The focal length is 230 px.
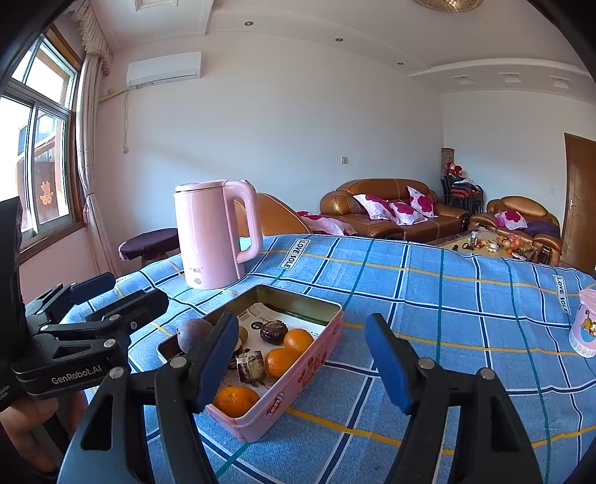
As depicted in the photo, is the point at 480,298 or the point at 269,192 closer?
the point at 480,298

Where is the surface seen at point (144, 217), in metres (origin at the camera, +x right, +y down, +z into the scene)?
(-1.561, -0.387, 1.877)

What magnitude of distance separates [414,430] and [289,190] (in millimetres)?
2573

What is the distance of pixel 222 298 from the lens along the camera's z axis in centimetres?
39.9

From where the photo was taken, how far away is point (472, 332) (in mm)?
249

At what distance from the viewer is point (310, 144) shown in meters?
2.424

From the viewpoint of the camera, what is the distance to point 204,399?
0.067m

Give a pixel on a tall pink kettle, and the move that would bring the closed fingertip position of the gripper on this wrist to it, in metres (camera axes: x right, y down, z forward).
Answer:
(212, 238), offset (-0.172, -0.070, 0.292)

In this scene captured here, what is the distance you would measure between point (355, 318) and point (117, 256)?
2370mm

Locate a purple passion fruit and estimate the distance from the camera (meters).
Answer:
(192, 331), 0.221 meters

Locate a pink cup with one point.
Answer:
[585, 324]

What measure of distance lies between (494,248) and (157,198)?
302.8 centimetres

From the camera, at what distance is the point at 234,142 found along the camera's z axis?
206.9 cm

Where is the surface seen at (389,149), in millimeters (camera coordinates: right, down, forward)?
(1297, -1570, 2909)

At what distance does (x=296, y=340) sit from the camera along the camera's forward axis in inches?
9.97

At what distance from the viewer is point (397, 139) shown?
2921 mm

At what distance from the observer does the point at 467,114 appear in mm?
2725

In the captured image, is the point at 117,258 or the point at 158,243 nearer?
the point at 158,243

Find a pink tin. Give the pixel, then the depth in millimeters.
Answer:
(309, 369), 217 millimeters

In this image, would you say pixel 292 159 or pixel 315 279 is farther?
pixel 292 159

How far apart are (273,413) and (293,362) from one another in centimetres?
6.3
